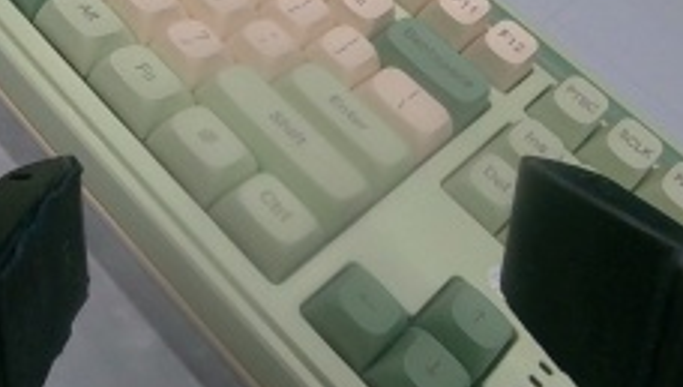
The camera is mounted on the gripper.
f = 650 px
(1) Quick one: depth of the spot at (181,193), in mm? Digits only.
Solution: 148
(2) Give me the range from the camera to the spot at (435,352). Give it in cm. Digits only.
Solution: 14.4
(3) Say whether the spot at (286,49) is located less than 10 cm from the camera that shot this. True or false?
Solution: False
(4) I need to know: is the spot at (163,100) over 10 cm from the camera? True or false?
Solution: True
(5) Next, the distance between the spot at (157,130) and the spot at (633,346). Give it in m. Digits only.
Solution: 0.109
